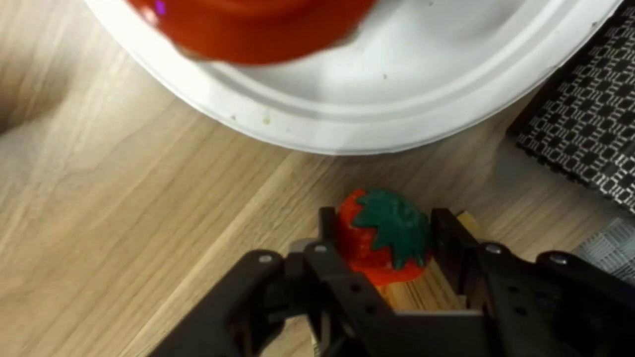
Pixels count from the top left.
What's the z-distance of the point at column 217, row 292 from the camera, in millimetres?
101
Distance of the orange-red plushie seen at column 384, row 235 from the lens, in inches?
6.1
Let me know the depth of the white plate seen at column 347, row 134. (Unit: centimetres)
15.6
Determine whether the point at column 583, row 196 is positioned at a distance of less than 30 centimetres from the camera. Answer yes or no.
Yes.
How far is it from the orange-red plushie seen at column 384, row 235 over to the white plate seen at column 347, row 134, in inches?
1.8
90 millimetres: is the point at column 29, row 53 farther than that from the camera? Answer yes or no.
Yes.
